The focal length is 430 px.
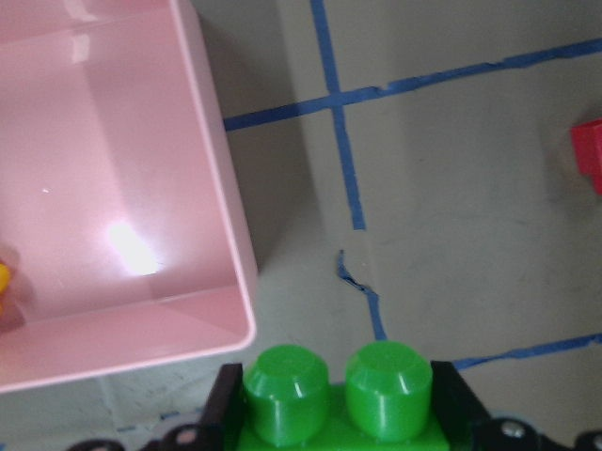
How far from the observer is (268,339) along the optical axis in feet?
1.23

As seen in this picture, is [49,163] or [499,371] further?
[499,371]

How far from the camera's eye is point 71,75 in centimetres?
33.1

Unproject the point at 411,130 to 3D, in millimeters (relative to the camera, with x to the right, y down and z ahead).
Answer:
(82, -73, 341)

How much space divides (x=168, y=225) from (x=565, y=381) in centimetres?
36.8

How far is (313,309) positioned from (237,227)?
0.394ft

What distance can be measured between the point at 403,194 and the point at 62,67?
0.28m

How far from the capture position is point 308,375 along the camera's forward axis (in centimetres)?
13.0

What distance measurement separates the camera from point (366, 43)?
1.082 feet

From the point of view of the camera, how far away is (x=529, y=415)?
386mm

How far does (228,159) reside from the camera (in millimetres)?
321

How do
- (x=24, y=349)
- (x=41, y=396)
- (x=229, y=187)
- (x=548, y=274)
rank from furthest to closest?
1. (x=41, y=396)
2. (x=548, y=274)
3. (x=24, y=349)
4. (x=229, y=187)

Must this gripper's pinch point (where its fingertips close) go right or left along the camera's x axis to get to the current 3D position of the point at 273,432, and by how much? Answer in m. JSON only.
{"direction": "left", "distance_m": 0.020}

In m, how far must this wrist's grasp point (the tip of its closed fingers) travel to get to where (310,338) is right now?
0.22

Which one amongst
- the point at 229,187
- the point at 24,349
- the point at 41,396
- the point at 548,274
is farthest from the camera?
the point at 41,396

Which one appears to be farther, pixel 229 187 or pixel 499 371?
pixel 499 371

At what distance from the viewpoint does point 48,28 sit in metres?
0.32

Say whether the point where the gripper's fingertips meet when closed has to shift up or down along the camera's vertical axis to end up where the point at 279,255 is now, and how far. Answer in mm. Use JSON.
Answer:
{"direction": "up", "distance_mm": 33}

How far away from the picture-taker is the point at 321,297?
0.37 m

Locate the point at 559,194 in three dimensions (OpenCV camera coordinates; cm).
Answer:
(20.4, -2.2, 35.1)

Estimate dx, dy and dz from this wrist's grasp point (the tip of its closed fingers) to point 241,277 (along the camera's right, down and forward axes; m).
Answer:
(-0.050, -0.027, 0.098)

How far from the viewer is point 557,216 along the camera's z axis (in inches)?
13.94

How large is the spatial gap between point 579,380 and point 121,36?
474 mm

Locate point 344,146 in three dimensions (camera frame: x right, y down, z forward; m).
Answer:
(0.030, -0.061, 0.344)

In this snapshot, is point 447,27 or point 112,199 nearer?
point 447,27

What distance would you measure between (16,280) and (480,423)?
0.38 meters

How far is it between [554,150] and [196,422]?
0.34 metres
